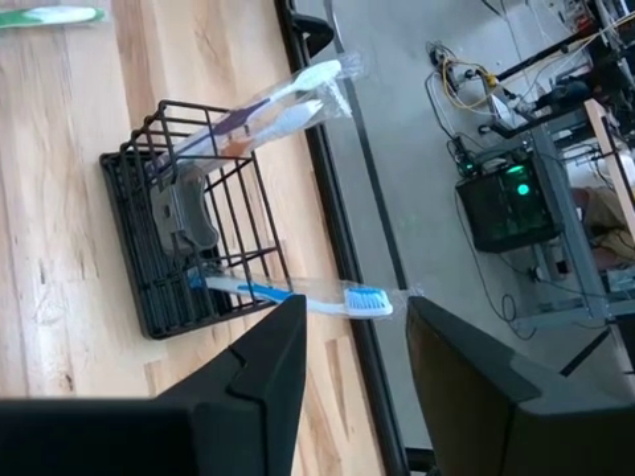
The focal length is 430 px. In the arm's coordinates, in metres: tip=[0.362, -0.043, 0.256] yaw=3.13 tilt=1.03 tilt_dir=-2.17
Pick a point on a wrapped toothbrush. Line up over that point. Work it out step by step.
Wrapped toothbrush: at (277, 111)
Where the gripper would land: (58, 390)
Gap right in the image ≈ 0.045 m
Gap up in the image ≈ 0.160 m
Image right, in the arm's axes = (cos(yaw), sin(yaw)) = (cos(3.13), sin(3.13)) = (-1.000, 0.012)
Image up, in the arm's axes = (-sin(yaw), cos(yaw)) = (-0.012, -1.000)
Move = gap right · image right + gap up · image up = 0.045 · (-1.000, 0.012) + 0.160 · (-0.012, -1.000) = (-0.047, -0.159) m
Goal = tip + move = (0.362, -0.043) + (-0.047, -0.159) = (0.315, -0.202) m
Length of the move = √((-0.047)² + (-0.159)²) = 0.166 m
Lined up already (within 0.02 m)? 0.166 ≥ 0.02, so no
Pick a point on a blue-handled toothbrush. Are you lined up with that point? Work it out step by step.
Blue-handled toothbrush: at (262, 290)
Where the gripper would land: (58, 390)
Gap right in the image ≈ 0.095 m
Gap up in the image ≈ 0.071 m
Image right, in the arm's axes = (cos(yaw), sin(yaw)) = (cos(3.13), sin(3.13)) = (-1.000, 0.012)
Image up, in the arm's axes = (-sin(yaw), cos(yaw)) = (-0.012, -1.000)
Move = gap right · image right + gap up · image up = 0.095 · (-1.000, 0.012) + 0.071 · (-0.012, -1.000) = (-0.096, -0.070) m
Goal = tip + move = (0.362, -0.043) + (-0.096, -0.070) = (0.266, -0.113) m
Length of the move = √((-0.096)² + (-0.070)²) = 0.119 m
Lined up (within 0.02 m)? 0.119 ≥ 0.02, so no
